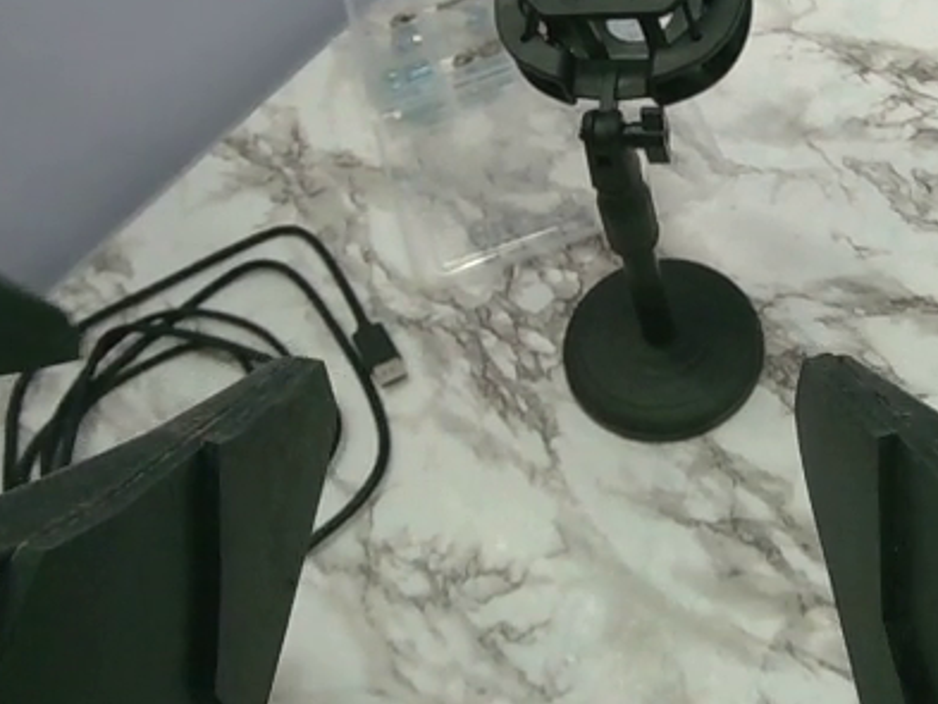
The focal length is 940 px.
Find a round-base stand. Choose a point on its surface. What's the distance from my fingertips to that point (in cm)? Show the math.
Where the fingertips would meet: pixel (562, 380), depth ≈ 14.9 cm
Round-base stand: pixel (671, 392), depth ≈ 48.9 cm
Forward = object depth - fingertip depth = 48.9 - 14.9 = 34.0 cm
Right of the fingertips ≈ 4.3 cm
Down from the fingertips ≈ 5.2 cm
Distance = √(forward² + right² + down²) = √(34.0² + 4.3² + 5.2²) = 34.7 cm
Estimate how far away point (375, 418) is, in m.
0.524
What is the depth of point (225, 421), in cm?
11.1
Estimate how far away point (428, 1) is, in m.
0.719
